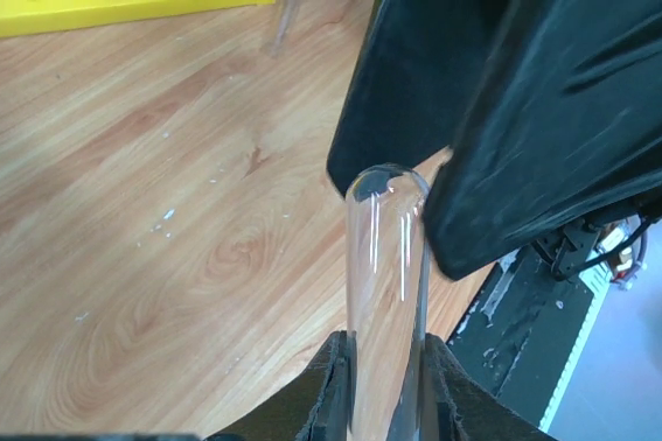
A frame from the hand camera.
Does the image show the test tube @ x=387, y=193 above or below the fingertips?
above

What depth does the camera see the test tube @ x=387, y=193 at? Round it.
approx. 12 cm

